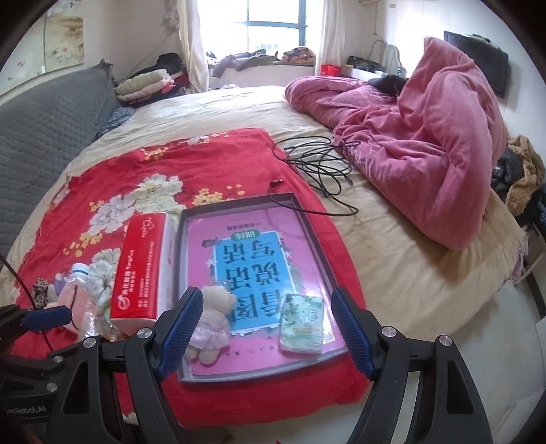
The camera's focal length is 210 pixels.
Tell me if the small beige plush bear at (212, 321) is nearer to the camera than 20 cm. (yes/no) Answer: no
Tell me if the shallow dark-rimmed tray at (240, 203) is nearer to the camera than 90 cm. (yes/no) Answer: yes
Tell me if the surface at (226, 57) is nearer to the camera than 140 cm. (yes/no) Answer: no
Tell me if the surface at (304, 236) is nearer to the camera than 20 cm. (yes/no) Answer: no
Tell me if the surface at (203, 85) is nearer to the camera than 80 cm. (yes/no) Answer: no
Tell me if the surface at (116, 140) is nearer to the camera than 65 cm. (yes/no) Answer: no
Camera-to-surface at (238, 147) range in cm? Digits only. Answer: 61.4
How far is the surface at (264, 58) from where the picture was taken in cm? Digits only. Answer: 211.6
